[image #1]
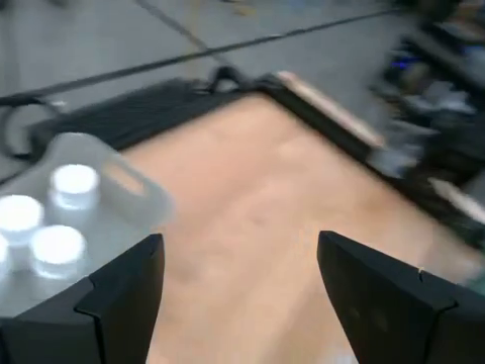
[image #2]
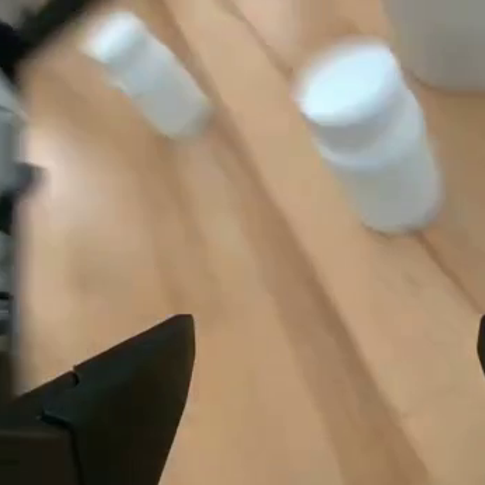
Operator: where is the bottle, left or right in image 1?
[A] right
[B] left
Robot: B
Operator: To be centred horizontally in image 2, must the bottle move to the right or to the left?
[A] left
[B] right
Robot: A
